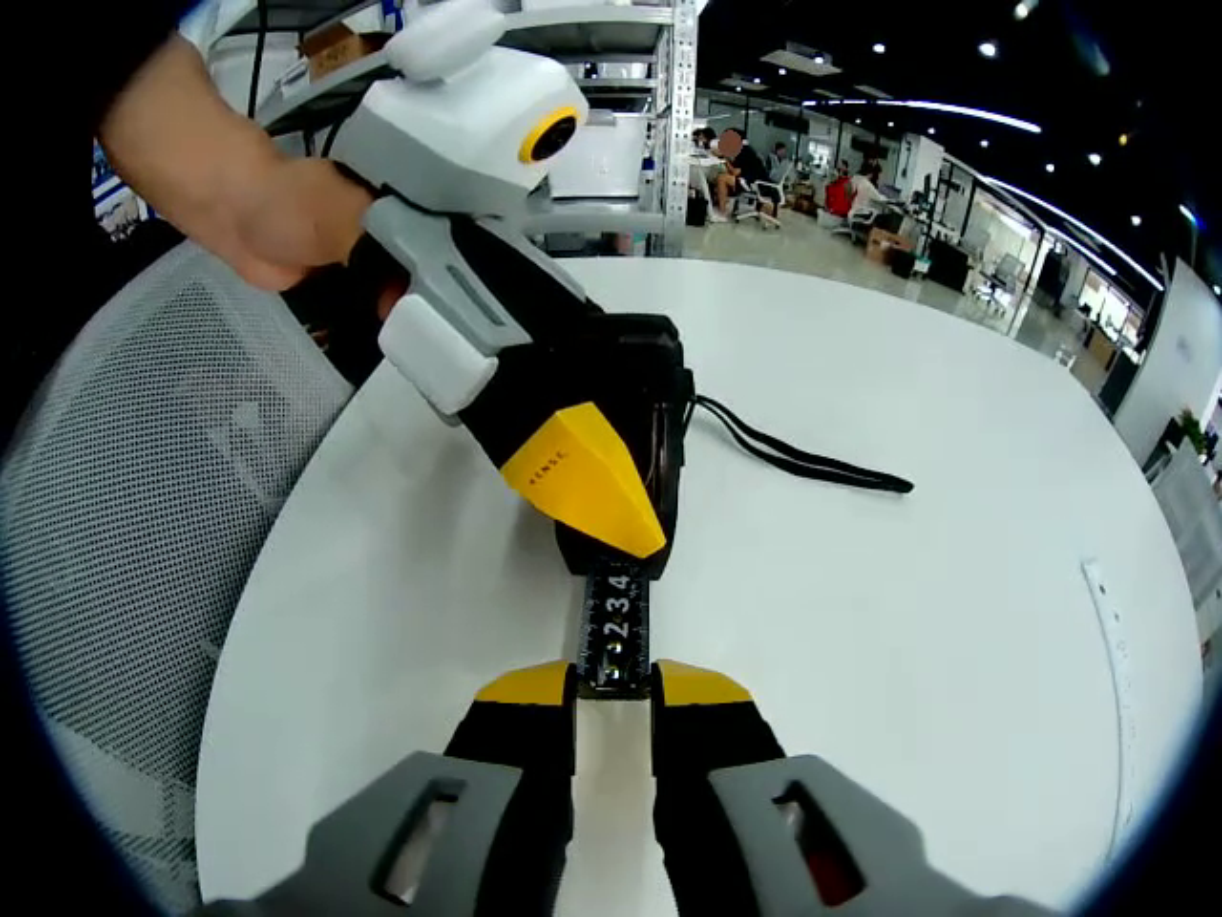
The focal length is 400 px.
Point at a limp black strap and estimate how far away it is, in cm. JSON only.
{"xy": [812, 467], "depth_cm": 20.8}
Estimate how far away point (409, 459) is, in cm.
21.0
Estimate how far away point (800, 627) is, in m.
0.147
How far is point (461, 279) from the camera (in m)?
0.124
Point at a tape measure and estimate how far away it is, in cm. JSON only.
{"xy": [613, 650], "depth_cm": 11.8}
